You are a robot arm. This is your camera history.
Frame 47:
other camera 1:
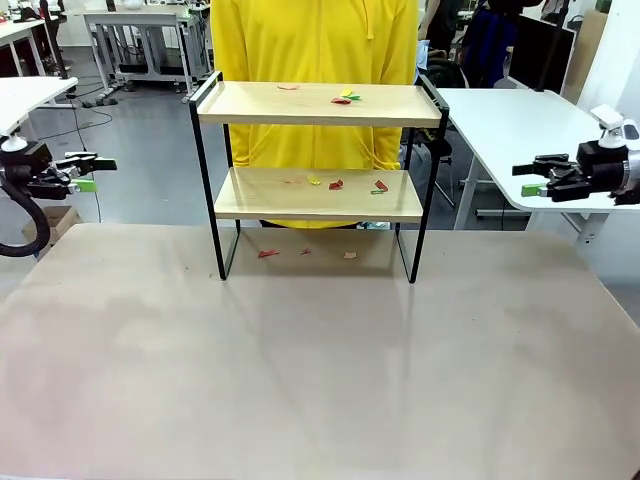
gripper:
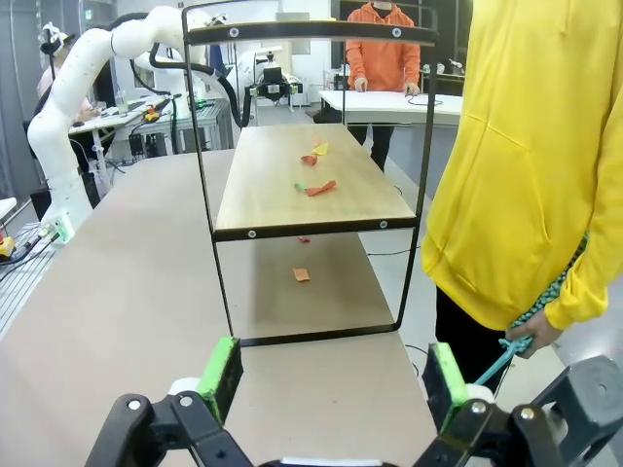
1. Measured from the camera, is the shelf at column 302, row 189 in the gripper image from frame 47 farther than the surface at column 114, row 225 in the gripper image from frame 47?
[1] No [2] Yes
1
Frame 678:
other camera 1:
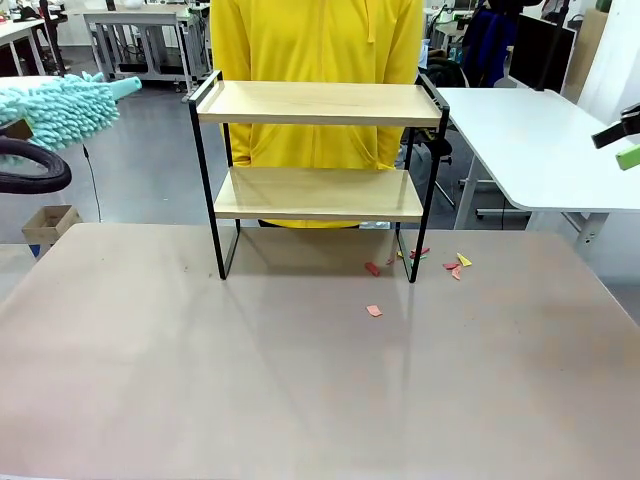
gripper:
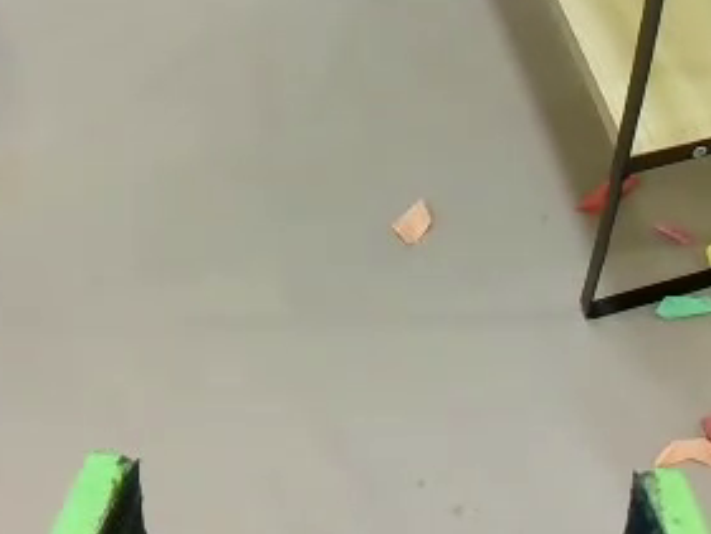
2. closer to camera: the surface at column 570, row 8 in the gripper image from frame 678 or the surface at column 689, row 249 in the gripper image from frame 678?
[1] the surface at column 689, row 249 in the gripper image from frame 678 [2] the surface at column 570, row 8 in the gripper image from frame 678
2
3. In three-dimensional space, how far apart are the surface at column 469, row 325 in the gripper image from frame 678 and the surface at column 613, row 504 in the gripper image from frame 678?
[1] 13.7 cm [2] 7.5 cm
1
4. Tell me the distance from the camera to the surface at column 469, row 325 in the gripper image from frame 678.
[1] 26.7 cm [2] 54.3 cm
2
